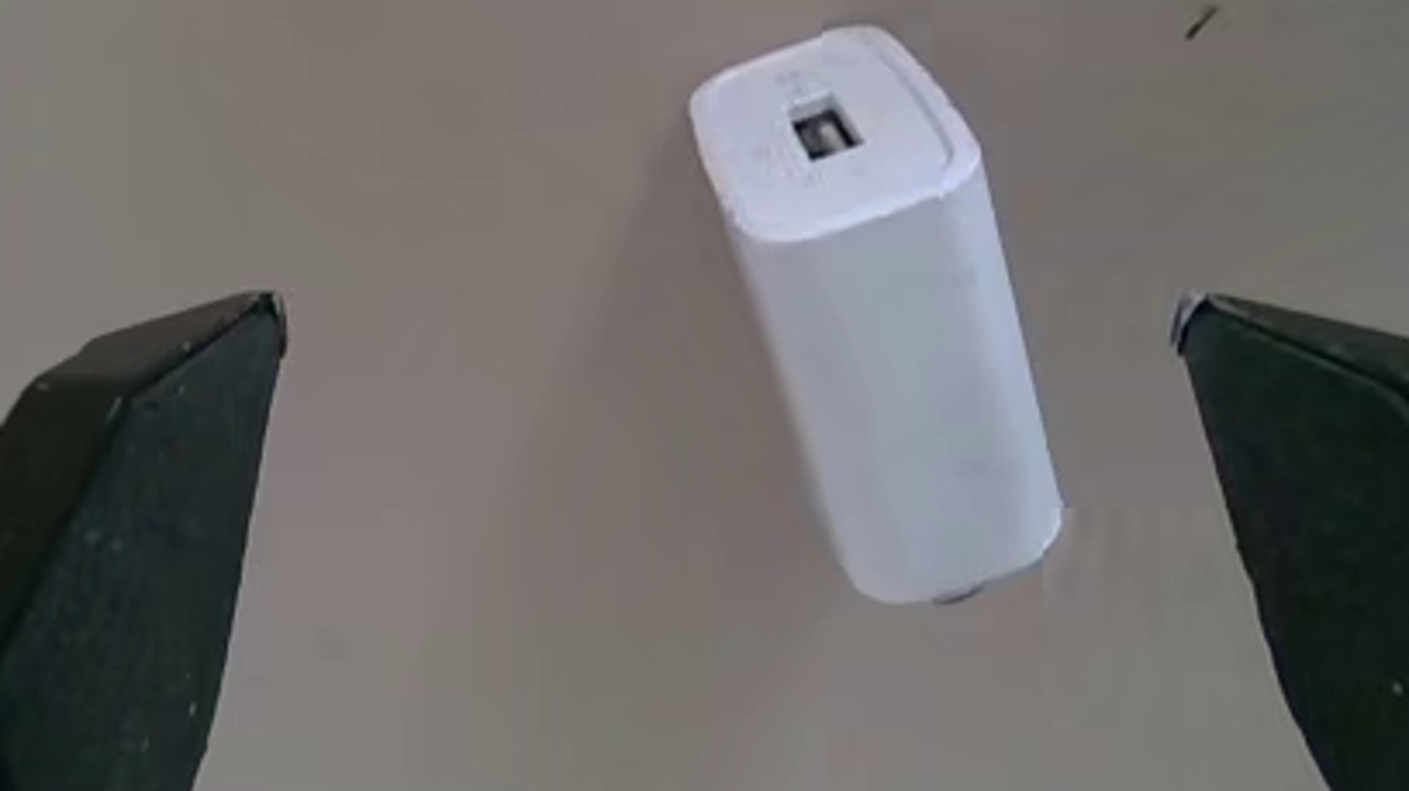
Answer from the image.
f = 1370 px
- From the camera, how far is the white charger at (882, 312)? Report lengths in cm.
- Roughly 12.0 cm from the viewpoint.
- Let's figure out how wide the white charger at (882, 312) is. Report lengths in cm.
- The white charger at (882, 312): about 2.2 cm.
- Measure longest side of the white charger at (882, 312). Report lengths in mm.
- I'd say 58 mm.
